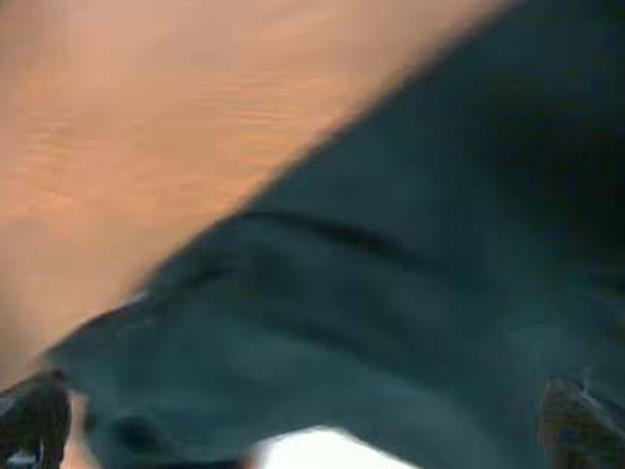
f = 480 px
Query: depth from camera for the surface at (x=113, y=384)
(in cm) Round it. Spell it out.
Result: Twenty-eight centimetres
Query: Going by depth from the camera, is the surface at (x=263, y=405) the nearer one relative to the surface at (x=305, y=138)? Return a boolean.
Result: True
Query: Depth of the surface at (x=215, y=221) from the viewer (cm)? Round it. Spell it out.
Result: Thirty-four centimetres
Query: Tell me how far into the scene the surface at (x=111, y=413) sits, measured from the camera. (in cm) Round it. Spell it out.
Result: Twenty-eight centimetres
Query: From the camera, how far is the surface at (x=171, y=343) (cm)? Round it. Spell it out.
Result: Twenty-nine centimetres
